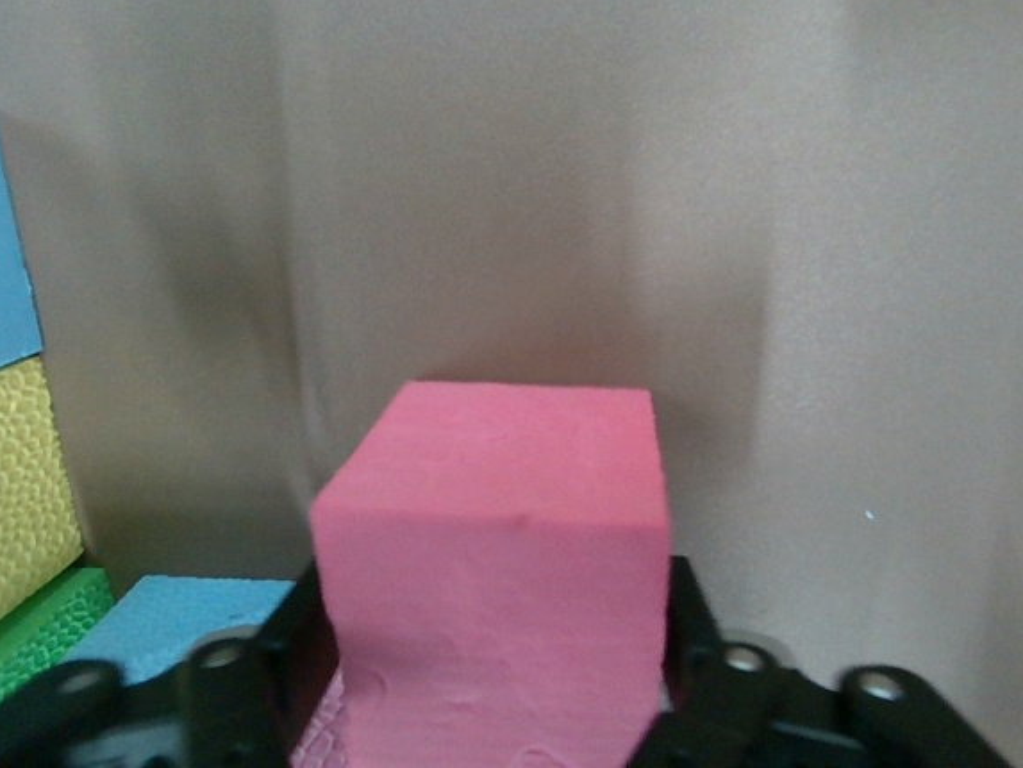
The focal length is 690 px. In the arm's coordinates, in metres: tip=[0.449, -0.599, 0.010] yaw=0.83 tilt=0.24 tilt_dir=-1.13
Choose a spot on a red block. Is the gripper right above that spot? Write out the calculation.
Red block: pixel (486, 574)
Spot straight below the gripper: (501, 608)
Error right in the image ≈ 0.005 m, after correcting for the viewing angle (in raw pixels, the point is left of the landing spot)
Error up in the image ≈ 0.038 m
Image right, in the arm's axes = (cos(yaw), sin(yaw)) = (cos(0.83), sin(0.83)) = (0.675, 0.738)
Image up, in the arm's axes = (-sin(yaw), cos(yaw)) = (-0.738, 0.675)
Move = error right * image right + error up * image up = 0.005 * (0.675, 0.738) + 0.038 * (-0.738, 0.675) = (-0.025, 0.029) m
New position = tip + move = (0.449, -0.599) + (-0.025, 0.029) = (0.424, -0.570) m
Distance to move = sqrt((-0.025)^2 + 0.029^2) = 0.038 m
Lined up (within 0.02 m)? 0.038 >= 0.02, so no
